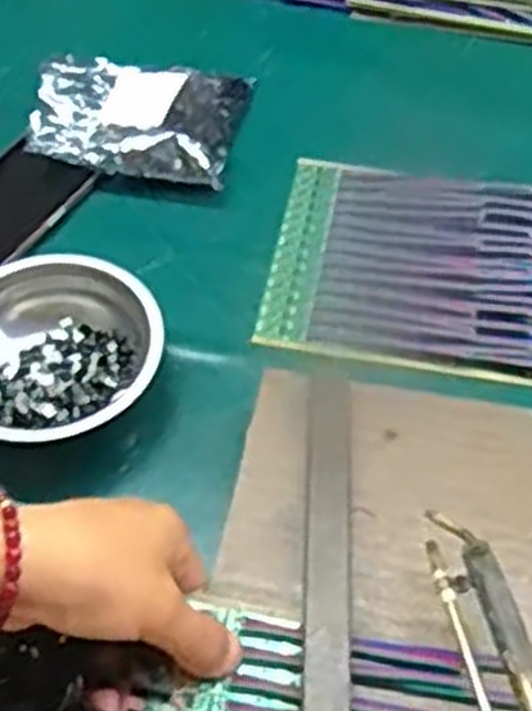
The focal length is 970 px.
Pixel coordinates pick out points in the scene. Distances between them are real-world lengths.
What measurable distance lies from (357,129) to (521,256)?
6.73 inches

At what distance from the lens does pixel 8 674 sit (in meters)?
0.45

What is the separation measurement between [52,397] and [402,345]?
0.21 m

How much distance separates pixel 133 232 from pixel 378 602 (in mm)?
306

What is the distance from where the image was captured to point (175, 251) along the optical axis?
2.121 feet

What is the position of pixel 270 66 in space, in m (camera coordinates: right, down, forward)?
(0.004, -0.229, 0.751)

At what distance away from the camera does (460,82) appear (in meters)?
0.76

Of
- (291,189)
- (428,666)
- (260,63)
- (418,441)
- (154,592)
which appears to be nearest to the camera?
(154,592)

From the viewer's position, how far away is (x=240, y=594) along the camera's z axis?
0.47 metres

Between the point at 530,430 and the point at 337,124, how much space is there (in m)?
0.30

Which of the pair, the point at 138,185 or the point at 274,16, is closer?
the point at 138,185

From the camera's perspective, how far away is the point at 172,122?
67.5 cm

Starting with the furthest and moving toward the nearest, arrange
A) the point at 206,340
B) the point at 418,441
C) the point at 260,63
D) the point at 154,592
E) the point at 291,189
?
1. the point at 260,63
2. the point at 291,189
3. the point at 206,340
4. the point at 418,441
5. the point at 154,592

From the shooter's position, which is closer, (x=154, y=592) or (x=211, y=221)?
(x=154, y=592)

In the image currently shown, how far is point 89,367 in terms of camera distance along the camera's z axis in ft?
1.90

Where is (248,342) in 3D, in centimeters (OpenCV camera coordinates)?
(-1.1, -0.9, 59.4)

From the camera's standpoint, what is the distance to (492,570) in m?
0.42

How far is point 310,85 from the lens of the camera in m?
0.74

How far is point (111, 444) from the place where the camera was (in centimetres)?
57.5

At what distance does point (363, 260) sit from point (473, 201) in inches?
3.42

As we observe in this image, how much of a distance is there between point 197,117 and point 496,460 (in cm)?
32.9

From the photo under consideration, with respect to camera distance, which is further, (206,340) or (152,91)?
(152,91)

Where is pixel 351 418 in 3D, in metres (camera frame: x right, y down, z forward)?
(0.044, 0.031, 0.514)
